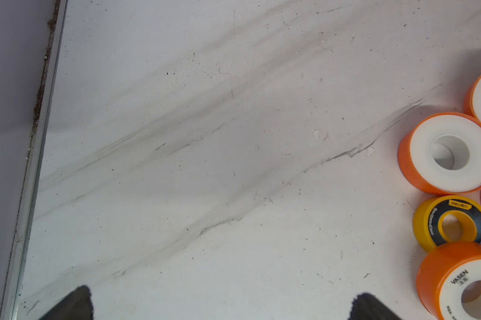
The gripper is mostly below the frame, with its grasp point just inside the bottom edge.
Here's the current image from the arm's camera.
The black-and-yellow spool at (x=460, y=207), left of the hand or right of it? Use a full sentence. In this image, the black-and-yellow spool at (x=460, y=207) sits on the gripper's right.
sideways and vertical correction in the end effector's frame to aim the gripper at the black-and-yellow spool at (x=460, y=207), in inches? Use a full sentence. To line the gripper up with the black-and-yellow spool at (x=460, y=207) in its own frame, it should move 8.2 inches right and 2.0 inches down.
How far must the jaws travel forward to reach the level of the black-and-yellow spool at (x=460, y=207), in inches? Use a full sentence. Only counting the approach direction, the black-and-yellow spool at (x=460, y=207) is forward of the fingertip plane by 5.0 inches.
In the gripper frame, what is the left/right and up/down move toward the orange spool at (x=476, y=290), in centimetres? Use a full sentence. The sideways and vertical offset from the gripper's axis to the orange spool at (x=476, y=290) is 21.1 centimetres right and 10.3 centimetres down.
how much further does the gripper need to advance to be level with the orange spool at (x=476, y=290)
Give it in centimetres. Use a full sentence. The forward distance from the fingertips along the approach axis to the orange spool at (x=476, y=290) is 8.7 centimetres.
